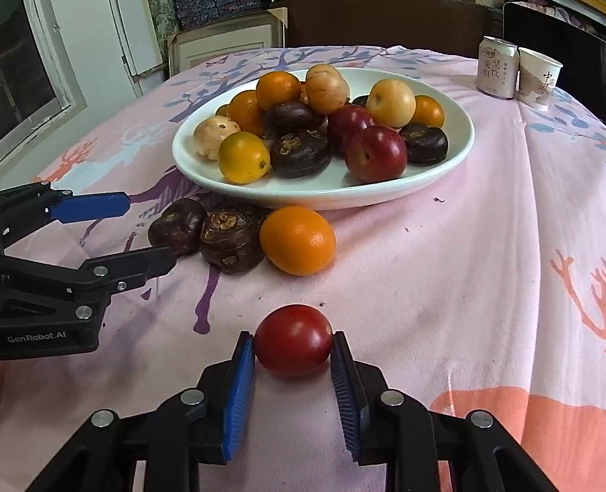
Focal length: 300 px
The orange located at (298, 240) has a depth from the camera of 5.8 inches.
Of the small red tomato located at (293, 340) and the drink can located at (497, 67), the camera is farther from the drink can.
The Euclidean distance from the drink can located at (497, 67) to the orange located at (298, 240) measures 16.4 inches.
Checking the spot at pixel (131, 261) against the white plate located at (449, 165), the one with less depth is the spot at pixel (131, 261).
In camera coordinates, the spot at pixel (191, 123) has a depth of 10.3 inches.
Of the spot at pixel (141, 92) and the spot at pixel (346, 370), the one farther from the camera is the spot at pixel (141, 92).
